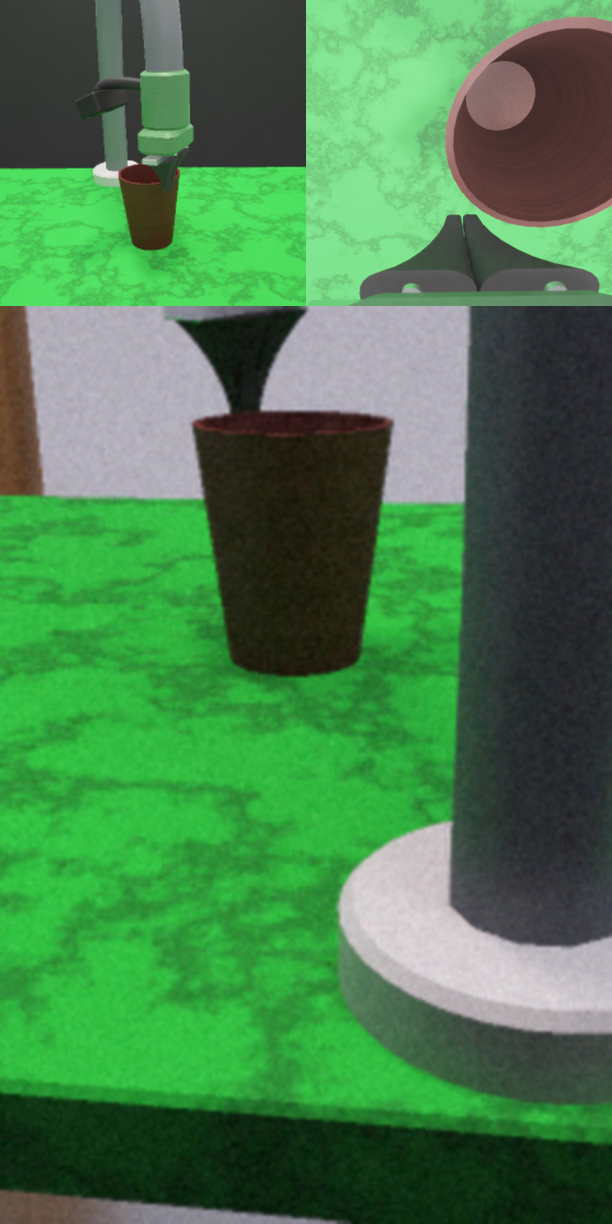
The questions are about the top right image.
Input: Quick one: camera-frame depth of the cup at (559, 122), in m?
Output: Approx. 0.148 metres
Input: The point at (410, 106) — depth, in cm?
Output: Approx. 17.8 centimetres
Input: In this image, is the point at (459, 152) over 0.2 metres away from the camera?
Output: No
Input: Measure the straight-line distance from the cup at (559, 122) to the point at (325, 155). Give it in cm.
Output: Approx. 17.8 centimetres
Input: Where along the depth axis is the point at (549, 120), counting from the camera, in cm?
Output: Approx. 15.7 centimetres
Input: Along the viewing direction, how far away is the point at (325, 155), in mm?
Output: Approx. 189 millimetres
